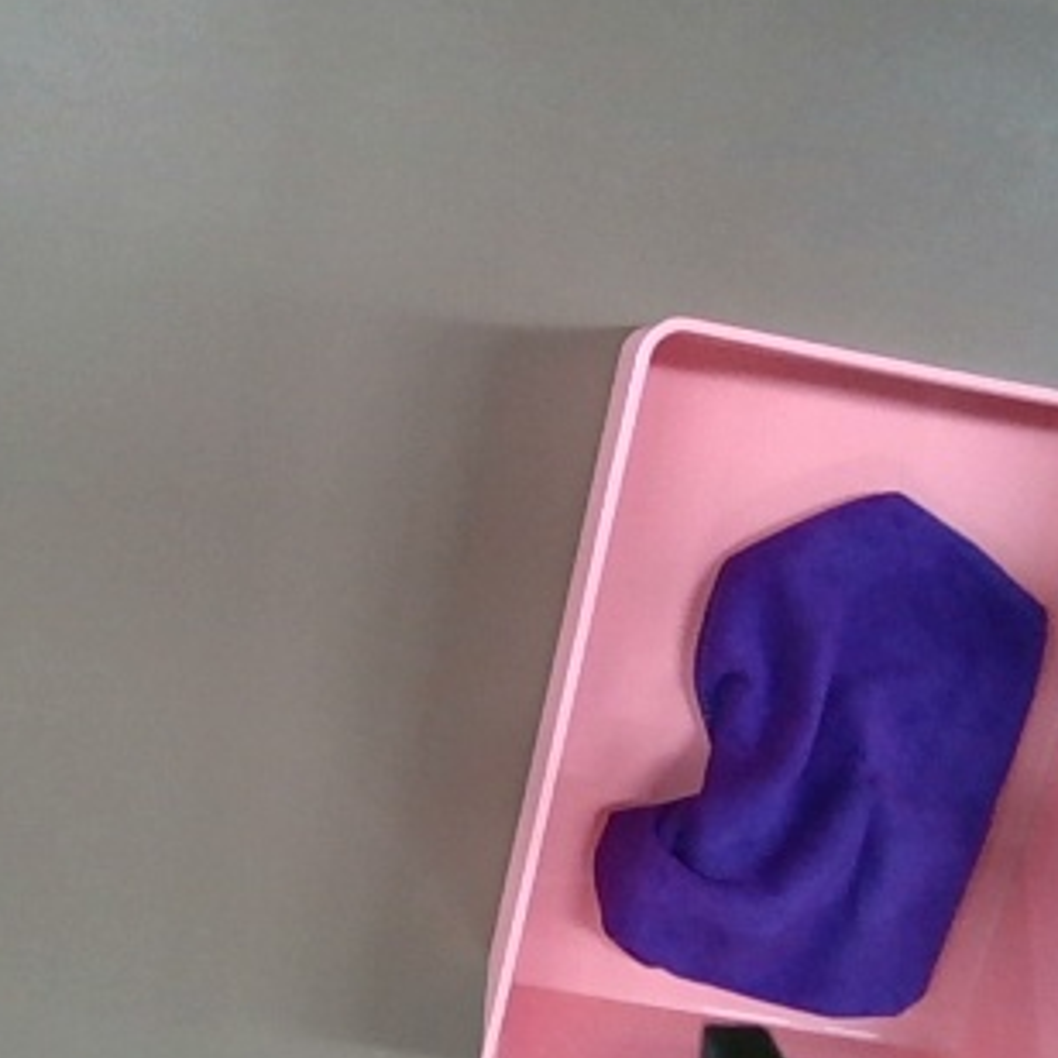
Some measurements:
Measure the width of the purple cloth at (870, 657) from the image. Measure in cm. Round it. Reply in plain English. In reality, the purple cloth at (870, 657) is 14 cm wide.
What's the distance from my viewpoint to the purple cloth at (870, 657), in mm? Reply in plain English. Looking through the camera, the purple cloth at (870, 657) is about 559 mm away.
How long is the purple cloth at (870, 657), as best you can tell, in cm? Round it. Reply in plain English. The estimated length of the purple cloth at (870, 657) is 22 cm.
